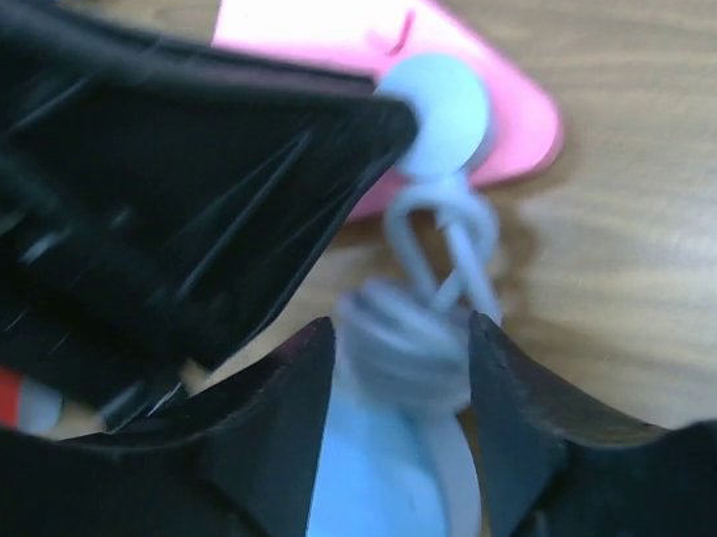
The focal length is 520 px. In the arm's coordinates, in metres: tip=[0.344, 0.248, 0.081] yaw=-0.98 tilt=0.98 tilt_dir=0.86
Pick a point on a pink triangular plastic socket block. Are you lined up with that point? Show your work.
Pink triangular plastic socket block: at (320, 3)
Going straight down, the gripper lands at: (420, 325)
Gap right in the image ≈ -0.038 m
Gap up in the image ≈ 0.114 m
Image right, in the arm's axes = (cos(yaw), sin(yaw)) = (cos(-0.98), sin(-0.98)) = (0.557, -0.830)
Image up, in the arm's axes = (-sin(yaw), cos(yaw)) = (0.830, 0.557)
Move = gap right × image right + gap up × image up = -0.038 × (0.557, -0.830) + 0.114 × (0.830, 0.557) = (0.073, 0.095) m
Target = tip + move = (0.344, 0.248) + (0.073, 0.095) = (0.417, 0.343) m
Length of the move = √(0.073² + 0.095²) = 0.120 m
Lined up (within 0.02 m)? 0.120 ≥ 0.02, so no
